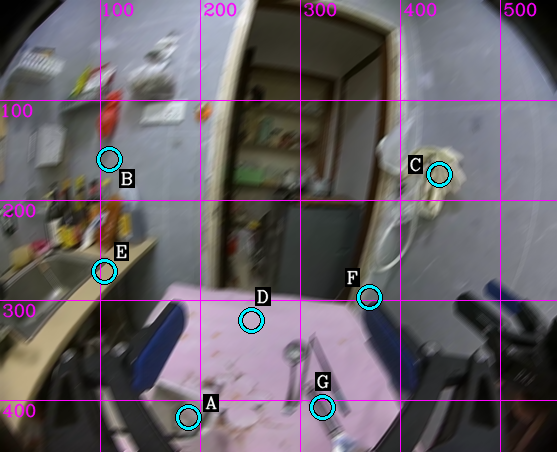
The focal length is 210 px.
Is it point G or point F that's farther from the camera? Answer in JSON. {"estimate": "point F"}
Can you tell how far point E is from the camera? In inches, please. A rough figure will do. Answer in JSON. {"estimate_in": 19}
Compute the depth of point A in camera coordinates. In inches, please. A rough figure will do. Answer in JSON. {"estimate_in": 7}
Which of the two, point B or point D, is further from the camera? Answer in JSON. {"estimate": "point B"}
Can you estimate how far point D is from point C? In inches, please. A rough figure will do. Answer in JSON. {"estimate_in": 29}
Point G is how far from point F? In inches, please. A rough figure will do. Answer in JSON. {"estimate_in": 32}
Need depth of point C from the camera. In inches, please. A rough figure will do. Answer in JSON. {"estimate_in": 22}
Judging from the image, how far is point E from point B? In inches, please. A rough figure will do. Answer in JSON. {"estimate_in": 19}
